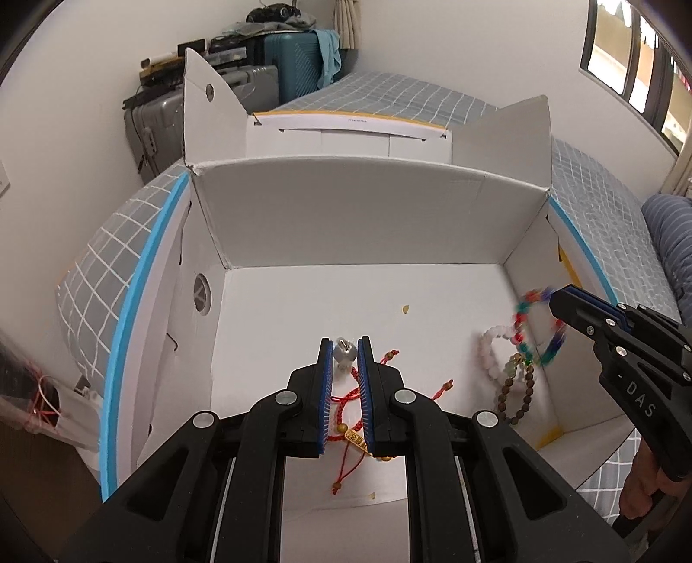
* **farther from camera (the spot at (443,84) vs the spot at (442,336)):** spot at (443,84)
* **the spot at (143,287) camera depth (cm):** 11
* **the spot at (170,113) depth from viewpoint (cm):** 41
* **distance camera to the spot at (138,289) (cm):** 10
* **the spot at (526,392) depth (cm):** 19
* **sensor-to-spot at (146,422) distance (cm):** 9
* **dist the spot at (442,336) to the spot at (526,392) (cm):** 10
